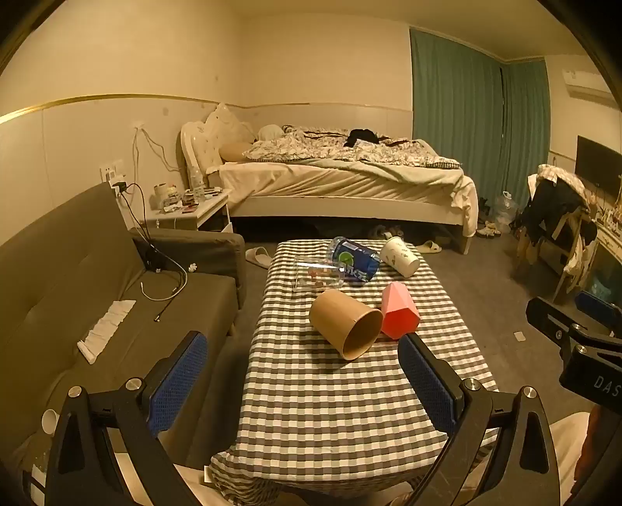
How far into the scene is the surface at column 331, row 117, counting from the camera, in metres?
Its depth is about 2.487 m.

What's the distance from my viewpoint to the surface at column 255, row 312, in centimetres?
That's 115.6 cm.

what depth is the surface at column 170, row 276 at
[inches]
Around 35.0 in.

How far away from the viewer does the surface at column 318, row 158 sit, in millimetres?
Approximately 1482 mm.

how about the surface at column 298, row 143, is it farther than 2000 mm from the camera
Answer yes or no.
No

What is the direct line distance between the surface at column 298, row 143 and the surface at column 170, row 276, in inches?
About 53.2 in, straight-line.

